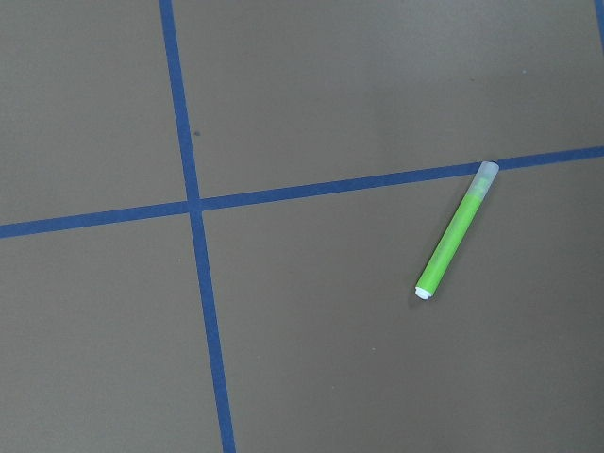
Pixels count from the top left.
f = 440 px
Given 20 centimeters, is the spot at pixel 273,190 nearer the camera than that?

No

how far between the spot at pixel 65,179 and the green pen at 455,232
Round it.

Looks like 33 centimeters.

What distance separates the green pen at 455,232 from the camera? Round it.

Depth: 38 centimeters.

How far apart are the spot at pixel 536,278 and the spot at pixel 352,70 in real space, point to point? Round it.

It comes to 25 centimeters.

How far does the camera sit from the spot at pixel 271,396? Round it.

The camera is 37 centimeters from the spot at pixel 271,396.

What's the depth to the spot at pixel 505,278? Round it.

Estimated at 40 centimeters.

